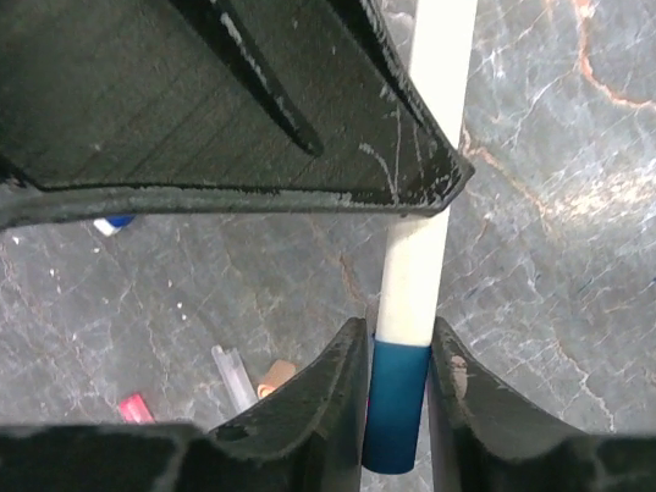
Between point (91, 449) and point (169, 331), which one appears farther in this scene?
point (169, 331)

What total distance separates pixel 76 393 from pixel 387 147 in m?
0.316

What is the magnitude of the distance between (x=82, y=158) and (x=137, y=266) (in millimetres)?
254

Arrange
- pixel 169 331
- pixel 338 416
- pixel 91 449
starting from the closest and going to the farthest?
pixel 91 449 → pixel 338 416 → pixel 169 331

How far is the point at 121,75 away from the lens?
0.075m

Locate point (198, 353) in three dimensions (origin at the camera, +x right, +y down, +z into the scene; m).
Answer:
(-0.074, 0.063, 0.320)

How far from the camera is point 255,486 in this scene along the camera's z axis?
0.039 meters

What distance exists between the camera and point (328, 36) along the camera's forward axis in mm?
90

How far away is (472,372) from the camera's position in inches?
3.87

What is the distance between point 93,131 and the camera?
0.074m

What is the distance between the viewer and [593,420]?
276 mm

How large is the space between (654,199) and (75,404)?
356 mm

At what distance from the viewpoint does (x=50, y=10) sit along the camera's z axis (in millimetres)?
70

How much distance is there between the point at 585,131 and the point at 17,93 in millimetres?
241

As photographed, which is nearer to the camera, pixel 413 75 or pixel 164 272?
pixel 413 75

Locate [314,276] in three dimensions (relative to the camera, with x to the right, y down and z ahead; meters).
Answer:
(-0.006, 0.017, 0.292)

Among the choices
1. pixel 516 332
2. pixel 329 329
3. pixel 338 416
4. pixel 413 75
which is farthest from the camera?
pixel 329 329

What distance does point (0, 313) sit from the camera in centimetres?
34.3

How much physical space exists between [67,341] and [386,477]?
20.8cm

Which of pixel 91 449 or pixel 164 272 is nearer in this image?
pixel 91 449

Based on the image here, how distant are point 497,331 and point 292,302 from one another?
11.4cm

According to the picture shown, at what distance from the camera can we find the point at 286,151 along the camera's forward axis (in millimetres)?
89

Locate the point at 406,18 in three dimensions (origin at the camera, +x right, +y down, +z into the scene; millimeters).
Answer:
(38, -108, 251)
